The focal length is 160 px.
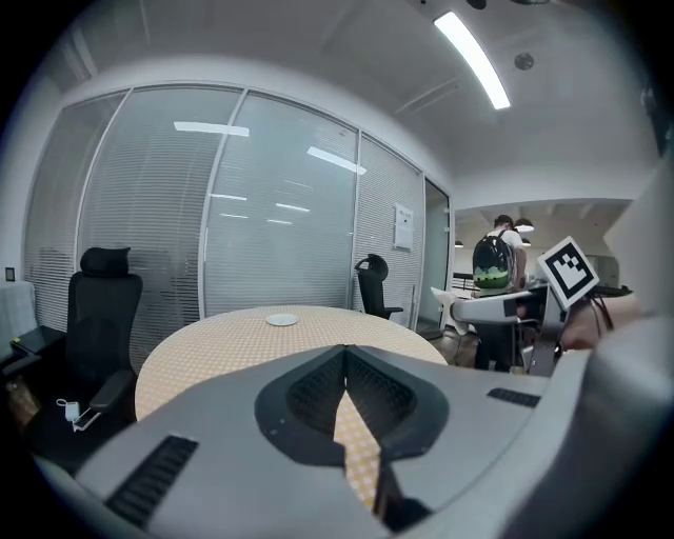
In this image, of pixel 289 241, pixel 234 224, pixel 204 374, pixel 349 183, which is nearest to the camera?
pixel 204 374

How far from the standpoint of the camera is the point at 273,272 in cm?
101.6

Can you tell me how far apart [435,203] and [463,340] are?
2.153m

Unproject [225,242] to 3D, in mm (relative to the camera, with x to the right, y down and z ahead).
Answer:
(-692, -161, 853)

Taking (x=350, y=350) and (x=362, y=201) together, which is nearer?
(x=350, y=350)

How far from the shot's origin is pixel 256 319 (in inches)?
27.32

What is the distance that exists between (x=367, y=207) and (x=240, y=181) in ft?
3.359

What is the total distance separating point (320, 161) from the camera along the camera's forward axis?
3.649ft

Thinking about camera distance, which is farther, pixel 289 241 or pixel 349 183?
pixel 349 183

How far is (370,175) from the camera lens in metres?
1.364

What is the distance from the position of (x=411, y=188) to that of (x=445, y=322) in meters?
2.216

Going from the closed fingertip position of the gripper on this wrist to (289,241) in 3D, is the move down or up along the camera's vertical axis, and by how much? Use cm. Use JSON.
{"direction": "up", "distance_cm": 24.0}

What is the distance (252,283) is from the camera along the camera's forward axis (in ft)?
3.124

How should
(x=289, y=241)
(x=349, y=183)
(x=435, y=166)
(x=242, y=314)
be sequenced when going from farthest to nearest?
(x=435, y=166) → (x=349, y=183) → (x=289, y=241) → (x=242, y=314)

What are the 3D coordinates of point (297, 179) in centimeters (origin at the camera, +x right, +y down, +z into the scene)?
(-29.5, -64.5, 104.0)

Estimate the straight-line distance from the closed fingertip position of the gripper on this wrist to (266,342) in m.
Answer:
0.513

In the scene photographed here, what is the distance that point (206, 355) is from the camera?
360 mm

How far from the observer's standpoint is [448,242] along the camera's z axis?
238.1cm

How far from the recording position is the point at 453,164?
2.282 metres

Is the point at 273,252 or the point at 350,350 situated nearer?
the point at 350,350

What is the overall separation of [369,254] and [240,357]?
94.4 centimetres

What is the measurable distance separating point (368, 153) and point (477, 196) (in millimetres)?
2084

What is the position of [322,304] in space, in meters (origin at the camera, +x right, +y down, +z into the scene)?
(-0.122, 0.283, 1.219)

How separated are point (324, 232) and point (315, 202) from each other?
23.3cm

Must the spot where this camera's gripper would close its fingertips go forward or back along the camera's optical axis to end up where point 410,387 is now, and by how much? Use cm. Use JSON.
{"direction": "back", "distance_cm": 5.2}

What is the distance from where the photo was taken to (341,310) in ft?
3.181

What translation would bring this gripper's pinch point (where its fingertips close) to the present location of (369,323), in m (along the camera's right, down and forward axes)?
(0.145, 0.222, 0.651)
